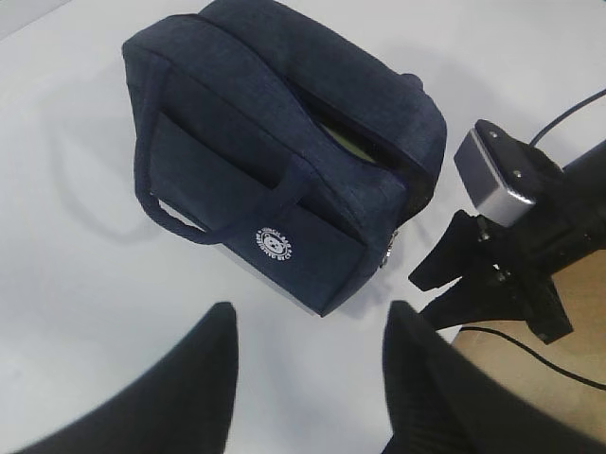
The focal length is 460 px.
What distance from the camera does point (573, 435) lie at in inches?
2.61

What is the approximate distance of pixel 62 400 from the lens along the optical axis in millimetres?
370

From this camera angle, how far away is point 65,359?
1.257 feet

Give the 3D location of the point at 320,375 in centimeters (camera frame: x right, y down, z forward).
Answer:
(1.5, 14.1, 40.3)

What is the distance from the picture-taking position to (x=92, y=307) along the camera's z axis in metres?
0.403

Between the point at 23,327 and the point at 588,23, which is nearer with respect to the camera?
the point at 23,327

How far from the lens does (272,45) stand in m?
0.275

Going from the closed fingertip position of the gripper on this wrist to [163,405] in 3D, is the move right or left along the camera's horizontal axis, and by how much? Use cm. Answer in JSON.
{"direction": "left", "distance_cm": 2.4}

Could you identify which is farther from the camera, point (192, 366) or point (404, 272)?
point (404, 272)

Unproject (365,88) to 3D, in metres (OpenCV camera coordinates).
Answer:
(0.036, -0.072, 0.273)

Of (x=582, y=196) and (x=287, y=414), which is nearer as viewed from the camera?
(x=582, y=196)

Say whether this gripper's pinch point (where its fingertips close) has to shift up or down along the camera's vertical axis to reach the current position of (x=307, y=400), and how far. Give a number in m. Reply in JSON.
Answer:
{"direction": "down", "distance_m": 0.123}

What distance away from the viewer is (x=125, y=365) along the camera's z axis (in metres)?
0.387

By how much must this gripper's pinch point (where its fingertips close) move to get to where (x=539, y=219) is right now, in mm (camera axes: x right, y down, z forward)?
(122, -31, 129)

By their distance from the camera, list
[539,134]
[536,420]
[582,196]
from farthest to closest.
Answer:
[539,134] > [582,196] > [536,420]

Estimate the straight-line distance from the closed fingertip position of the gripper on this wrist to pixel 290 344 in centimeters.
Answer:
30.2

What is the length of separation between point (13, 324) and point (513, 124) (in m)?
0.551

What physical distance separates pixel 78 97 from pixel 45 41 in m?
0.088

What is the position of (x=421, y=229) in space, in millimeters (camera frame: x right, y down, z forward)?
(122, 18, 477)

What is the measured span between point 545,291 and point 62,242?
1.272ft

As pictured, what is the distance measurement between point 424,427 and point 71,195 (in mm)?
434

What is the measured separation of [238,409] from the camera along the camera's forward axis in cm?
38.3

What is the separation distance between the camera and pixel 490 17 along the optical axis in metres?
0.629

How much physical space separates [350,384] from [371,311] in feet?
0.221

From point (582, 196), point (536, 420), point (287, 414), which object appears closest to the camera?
point (536, 420)

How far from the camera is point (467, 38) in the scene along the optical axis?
1.989 feet
